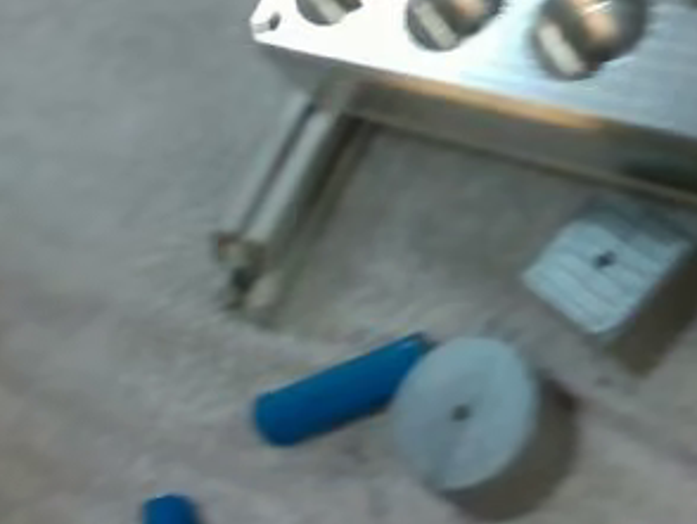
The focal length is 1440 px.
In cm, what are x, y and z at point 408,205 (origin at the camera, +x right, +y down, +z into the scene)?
(2.1, -2.0, 50.9)

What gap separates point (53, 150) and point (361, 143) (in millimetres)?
161

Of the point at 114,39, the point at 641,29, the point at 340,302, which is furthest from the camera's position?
the point at 114,39

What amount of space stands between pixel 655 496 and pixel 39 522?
0.770ft

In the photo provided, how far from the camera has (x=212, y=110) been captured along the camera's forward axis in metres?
0.585

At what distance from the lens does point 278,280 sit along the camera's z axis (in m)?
0.517

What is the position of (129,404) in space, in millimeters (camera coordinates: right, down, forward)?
(-80, 52, 534)

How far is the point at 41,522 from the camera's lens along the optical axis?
530mm

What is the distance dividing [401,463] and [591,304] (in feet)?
0.285

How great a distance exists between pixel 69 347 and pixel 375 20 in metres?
0.184

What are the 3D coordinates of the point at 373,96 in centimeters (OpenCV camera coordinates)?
(0.8, -5.6, 48.6)

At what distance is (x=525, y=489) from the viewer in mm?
414

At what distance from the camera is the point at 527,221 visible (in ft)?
1.567

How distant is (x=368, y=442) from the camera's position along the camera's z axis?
470 mm

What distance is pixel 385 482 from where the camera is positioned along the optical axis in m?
0.460

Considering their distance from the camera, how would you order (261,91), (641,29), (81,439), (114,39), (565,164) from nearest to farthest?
(641,29) < (565,164) < (81,439) < (261,91) < (114,39)

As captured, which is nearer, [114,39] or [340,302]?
[340,302]

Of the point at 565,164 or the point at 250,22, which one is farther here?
the point at 250,22

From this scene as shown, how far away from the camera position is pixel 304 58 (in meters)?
0.491

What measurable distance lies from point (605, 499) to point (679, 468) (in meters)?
0.024

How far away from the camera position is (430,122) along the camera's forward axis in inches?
18.79

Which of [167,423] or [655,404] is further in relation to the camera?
[167,423]

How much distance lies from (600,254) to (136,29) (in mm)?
287
